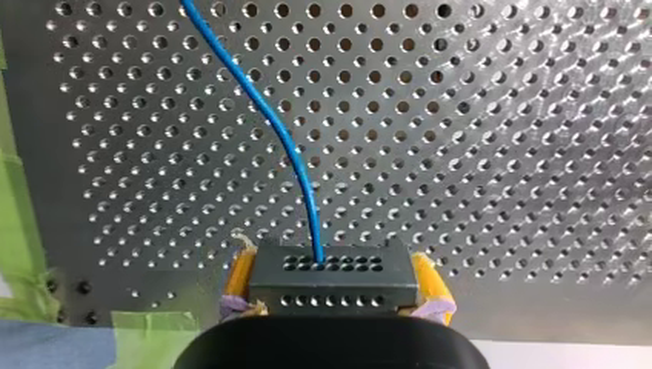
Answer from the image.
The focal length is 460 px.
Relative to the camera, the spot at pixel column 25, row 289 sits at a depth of 0.394 metres.
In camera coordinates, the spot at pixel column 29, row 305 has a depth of 0.401 metres.
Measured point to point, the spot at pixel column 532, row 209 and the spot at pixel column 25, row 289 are 0.416 metres apart.
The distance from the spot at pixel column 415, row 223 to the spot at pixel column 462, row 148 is 0.066 metres.
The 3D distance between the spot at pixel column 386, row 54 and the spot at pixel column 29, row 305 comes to 0.363 metres.
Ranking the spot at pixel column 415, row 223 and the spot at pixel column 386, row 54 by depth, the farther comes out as the spot at pixel column 415, row 223.
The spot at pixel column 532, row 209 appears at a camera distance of 0.340 metres.
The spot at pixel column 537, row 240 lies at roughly 0.350 metres from the camera.
